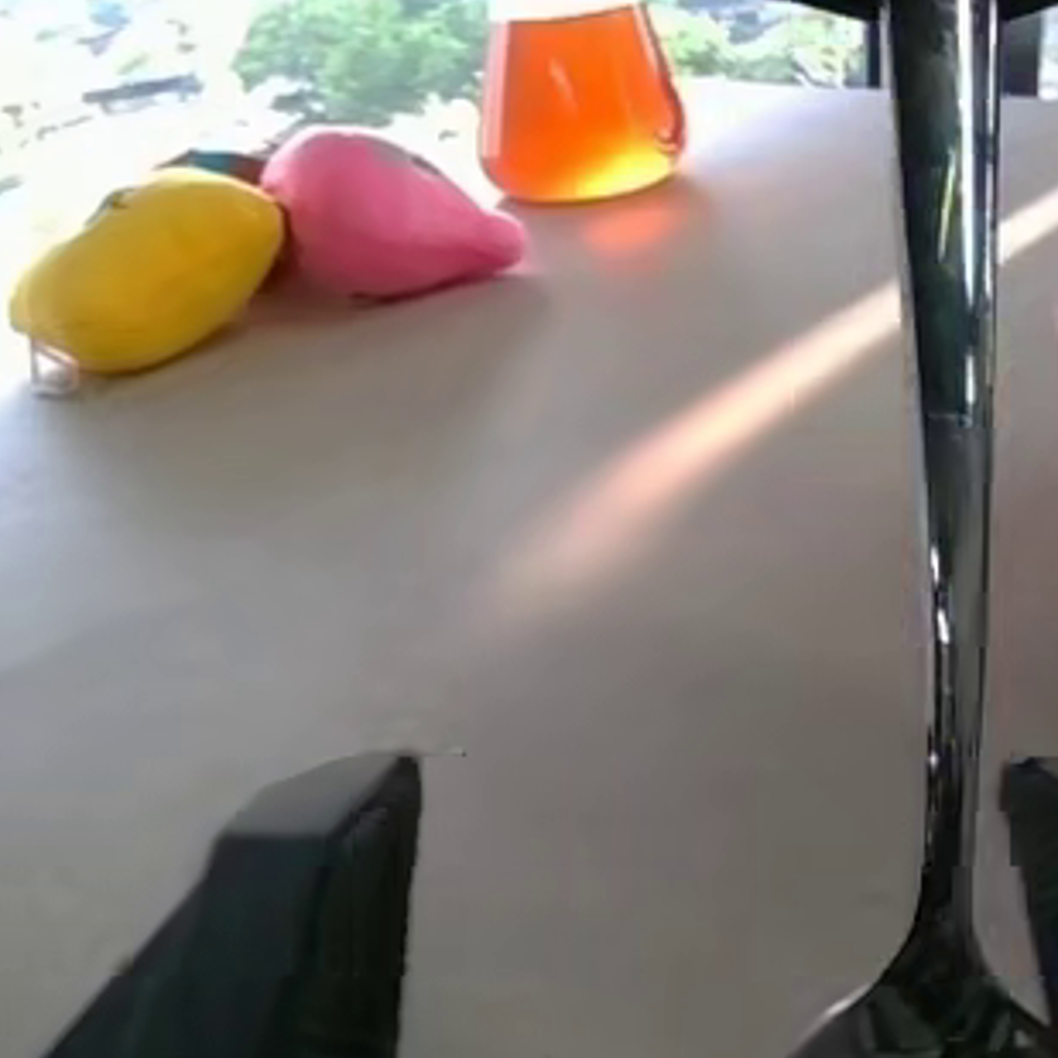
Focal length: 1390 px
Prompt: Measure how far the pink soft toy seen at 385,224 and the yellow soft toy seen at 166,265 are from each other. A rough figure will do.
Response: 3 in

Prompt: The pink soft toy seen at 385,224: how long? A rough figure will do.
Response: 3 in

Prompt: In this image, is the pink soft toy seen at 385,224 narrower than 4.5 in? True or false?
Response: true

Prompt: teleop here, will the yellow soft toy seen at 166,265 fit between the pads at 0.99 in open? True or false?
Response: false

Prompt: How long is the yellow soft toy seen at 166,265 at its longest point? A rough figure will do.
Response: 4 in

